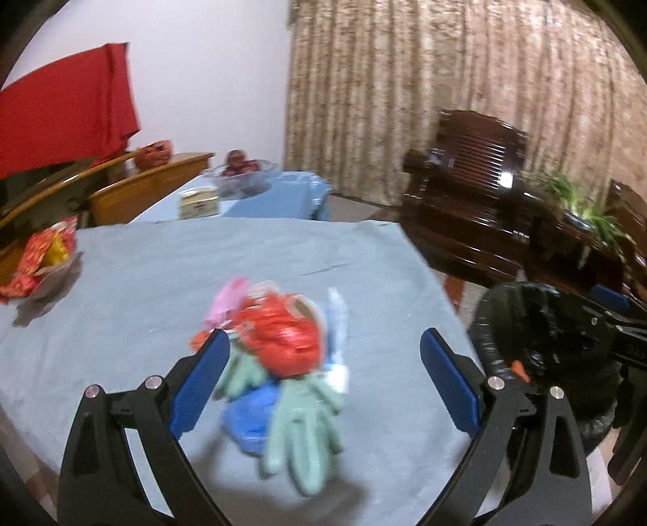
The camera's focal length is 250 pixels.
If I'm looking through this camera, how far away is the point at (221, 162)? Use a full sentence.
Answer: The distance between the lens and the point at (221, 162) is 186.2cm.
Which one is closer up, the point at (208, 75) or the point at (278, 372)? Use a full sentence.
Answer: In the depth comparison of the point at (208, 75) and the point at (278, 372), the closer one is the point at (278, 372).
Report the depth value at the point at (135, 234). Use a full sentence.
Answer: From the lens, the point at (135, 234) is about 53.0cm away.
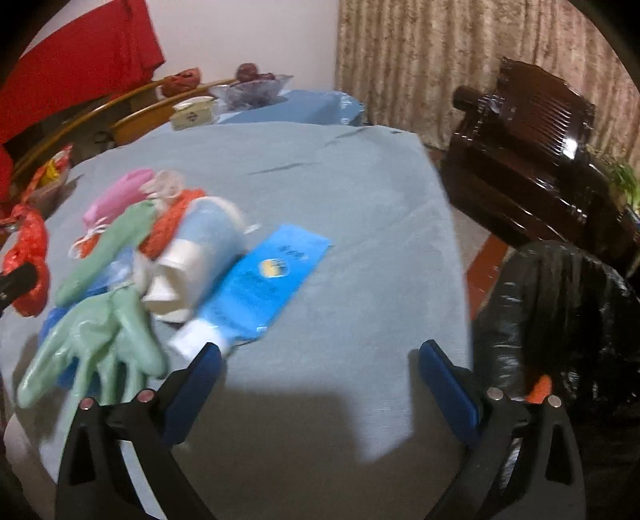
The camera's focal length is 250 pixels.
If I'm looking through this camera, how far away is the point at (385, 297)? Use a full sentence.
Answer: The distance between the lens and the point at (385, 297) is 14.9cm.
Which one is closer up, the point at (231, 401) or the point at (491, 163)? Use a full sentence.
Answer: In the depth comparison of the point at (231, 401) and the point at (491, 163), the closer one is the point at (231, 401).
Report the depth value at the point at (299, 177). Use a full sentence.
Answer: From the lens, the point at (299, 177) is about 26.3cm away.
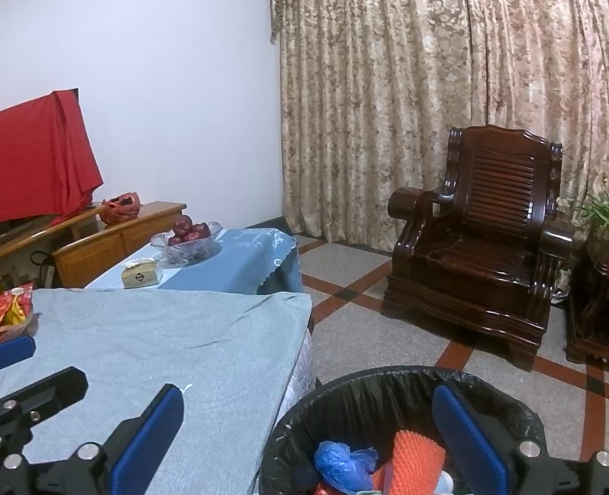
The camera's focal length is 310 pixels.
If I'm looking through this camera, how far away is the point at (327, 440)? Use a full sentence.
Answer: The distance between the lens and the point at (327, 440) is 37.7cm.
Which one is closer up, the point at (474, 270) or the point at (317, 64)? Use a full sentence.
Answer: In the depth comparison of the point at (474, 270) and the point at (317, 64), the closer one is the point at (474, 270).
Report the depth value at the point at (295, 224). Use a full sentence.
Answer: From the lens, the point at (295, 224) is about 290.8cm away.
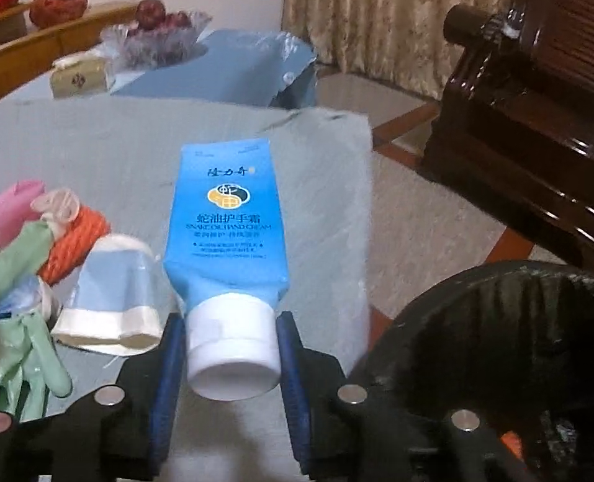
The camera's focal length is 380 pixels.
If I'm looking through this camera, how far away is the point at (453, 129)? Use a full sentence.
Answer: The distance between the lens and the point at (453, 129) is 117.3cm.
Which one is closer up, the point at (312, 31) or the point at (483, 12)? Use a full sentence.
Answer: In the depth comparison of the point at (312, 31) and the point at (483, 12), the closer one is the point at (483, 12).
Report the depth value at the point at (27, 327). Use a full sentence.
Answer: From the lens, the point at (27, 327) is about 20.3cm away.
